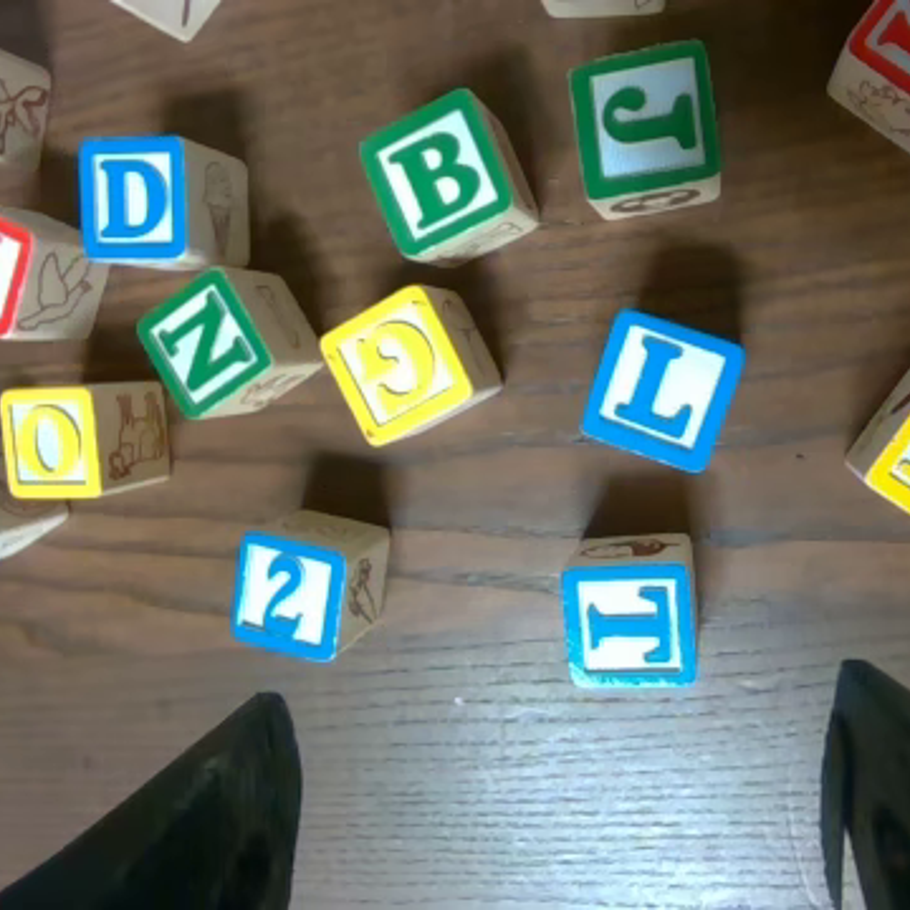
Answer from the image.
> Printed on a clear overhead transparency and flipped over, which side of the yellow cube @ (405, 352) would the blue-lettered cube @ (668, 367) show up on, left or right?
left
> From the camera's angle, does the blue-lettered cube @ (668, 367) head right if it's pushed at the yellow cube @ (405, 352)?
no
